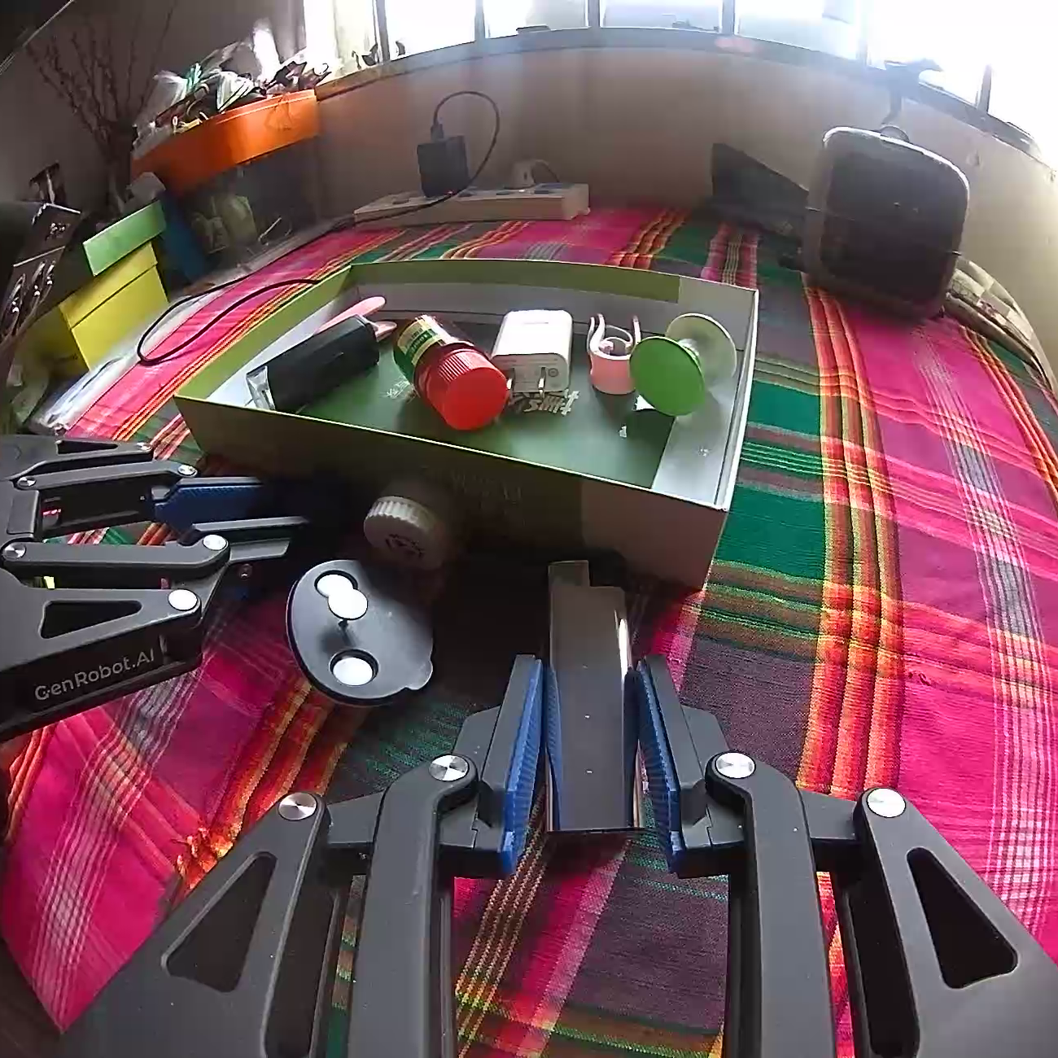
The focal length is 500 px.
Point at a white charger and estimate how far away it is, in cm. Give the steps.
Pixel: (531, 351)
Opposite edges: (492, 351), (570, 351)
Span in pixels = 570 - 492 = 78 px
Real span ≈ 3.2 cm
Depth = focal length * real span / span in pixels = 500 * 3.2 / 78 = 20.5 cm
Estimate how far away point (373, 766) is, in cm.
11.3
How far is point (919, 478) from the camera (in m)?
0.178
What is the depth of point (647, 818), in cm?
10.6
